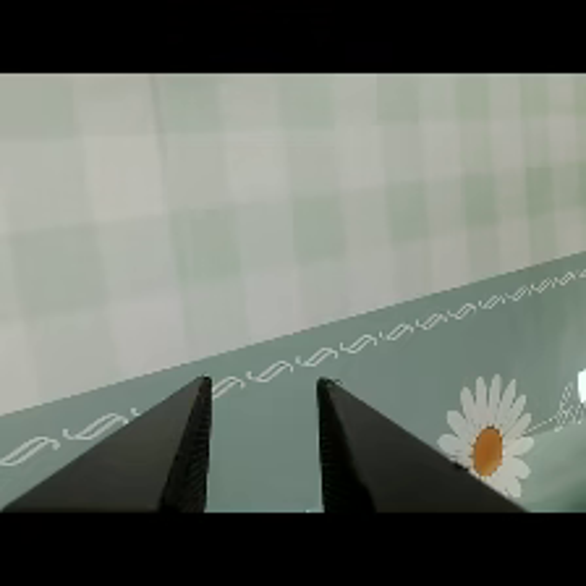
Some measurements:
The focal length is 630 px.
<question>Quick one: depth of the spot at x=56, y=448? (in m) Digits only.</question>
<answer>0.288</answer>
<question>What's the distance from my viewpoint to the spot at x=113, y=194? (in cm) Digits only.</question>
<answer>29.8</answer>
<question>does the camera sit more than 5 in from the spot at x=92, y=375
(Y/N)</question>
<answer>Y.</answer>
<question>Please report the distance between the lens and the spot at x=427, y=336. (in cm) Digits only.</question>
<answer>43.3</answer>
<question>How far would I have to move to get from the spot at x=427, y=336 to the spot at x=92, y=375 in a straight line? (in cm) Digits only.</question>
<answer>23.5</answer>
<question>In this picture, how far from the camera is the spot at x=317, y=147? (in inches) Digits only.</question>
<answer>14.5</answer>
